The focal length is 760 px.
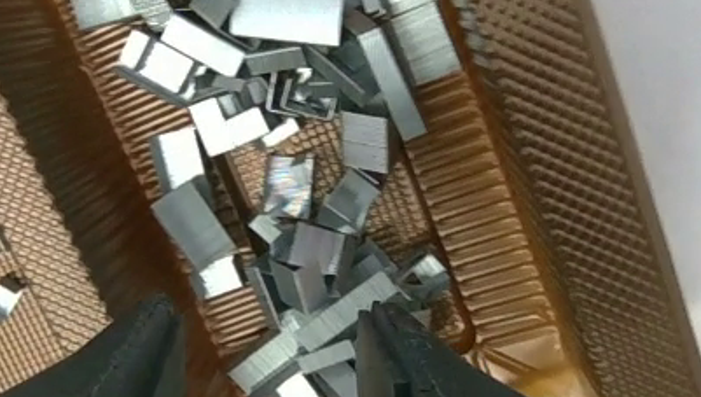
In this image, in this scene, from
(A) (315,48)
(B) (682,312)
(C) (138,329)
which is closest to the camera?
(C) (138,329)

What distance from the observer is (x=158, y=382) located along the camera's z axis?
0.12 m

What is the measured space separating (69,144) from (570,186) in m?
0.11

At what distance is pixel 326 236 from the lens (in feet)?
0.64

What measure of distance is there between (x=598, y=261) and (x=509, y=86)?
4.0cm

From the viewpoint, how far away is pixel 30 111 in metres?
0.16

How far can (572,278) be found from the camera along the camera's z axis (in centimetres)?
15.8

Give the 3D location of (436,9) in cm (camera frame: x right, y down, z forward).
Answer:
(1.9, -4.4, 17.9)

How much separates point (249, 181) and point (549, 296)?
8.3 centimetres

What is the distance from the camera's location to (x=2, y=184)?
0.521ft

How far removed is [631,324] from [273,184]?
0.299ft

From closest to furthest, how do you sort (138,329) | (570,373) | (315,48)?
(138,329) → (315,48) → (570,373)

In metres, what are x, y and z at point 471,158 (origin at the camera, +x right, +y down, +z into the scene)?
(0.030, -0.010, 0.193)

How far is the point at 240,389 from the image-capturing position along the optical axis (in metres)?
0.21

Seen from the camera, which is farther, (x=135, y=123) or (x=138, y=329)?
(x=135, y=123)

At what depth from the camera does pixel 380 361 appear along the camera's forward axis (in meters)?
0.12

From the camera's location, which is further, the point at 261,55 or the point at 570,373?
the point at 570,373

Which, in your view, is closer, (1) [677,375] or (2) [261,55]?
(1) [677,375]

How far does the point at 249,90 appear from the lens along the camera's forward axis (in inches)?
7.40

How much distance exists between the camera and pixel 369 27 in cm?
17.8

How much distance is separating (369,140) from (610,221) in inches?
2.34

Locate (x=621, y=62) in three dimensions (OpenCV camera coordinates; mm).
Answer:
(65, -33, 192)

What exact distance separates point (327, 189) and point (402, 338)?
8.9cm
